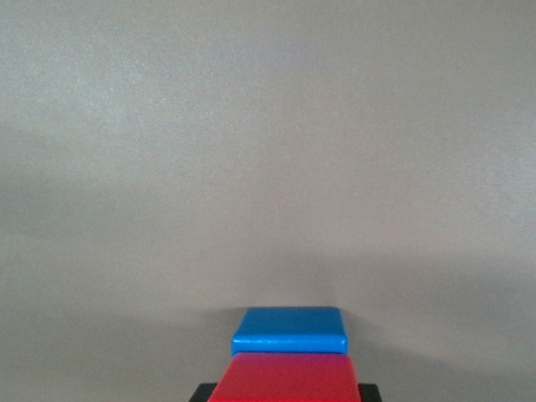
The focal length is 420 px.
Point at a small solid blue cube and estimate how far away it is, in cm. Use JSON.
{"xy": [268, 329], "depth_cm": 18.4}
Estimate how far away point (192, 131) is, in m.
0.206
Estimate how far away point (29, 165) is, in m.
0.206
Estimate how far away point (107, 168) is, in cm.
20.7
